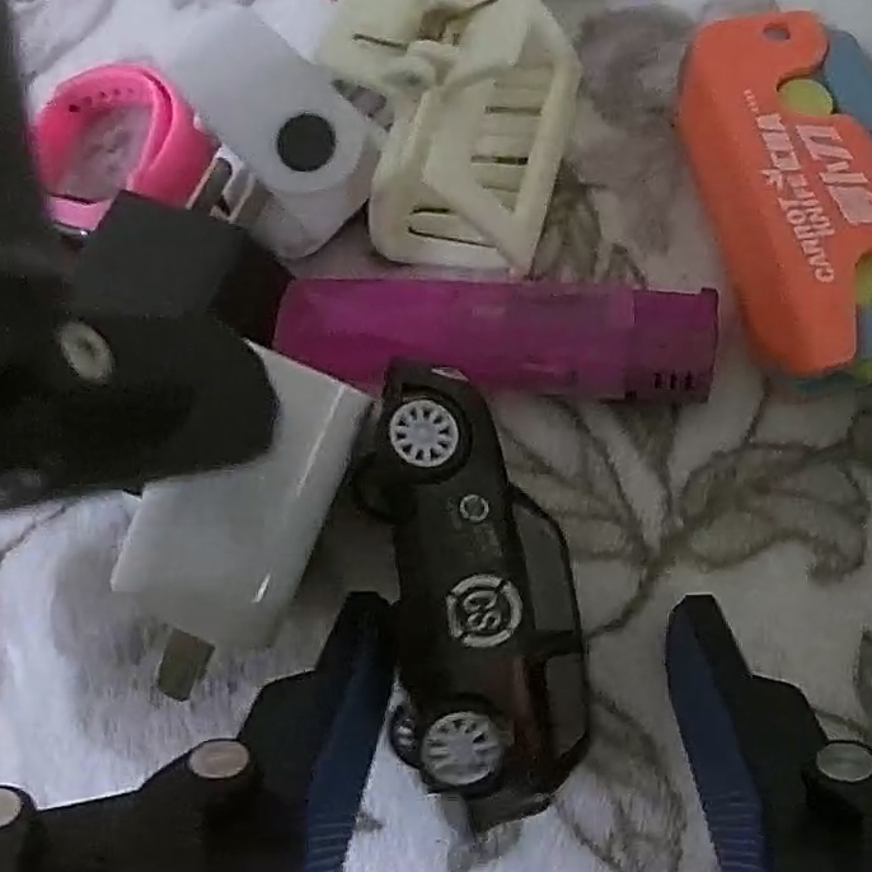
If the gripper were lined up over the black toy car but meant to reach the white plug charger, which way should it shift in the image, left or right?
left
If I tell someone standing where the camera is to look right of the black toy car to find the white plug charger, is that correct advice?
no
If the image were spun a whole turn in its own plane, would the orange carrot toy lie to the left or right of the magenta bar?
right
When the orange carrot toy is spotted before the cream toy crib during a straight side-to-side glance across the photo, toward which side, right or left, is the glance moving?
left
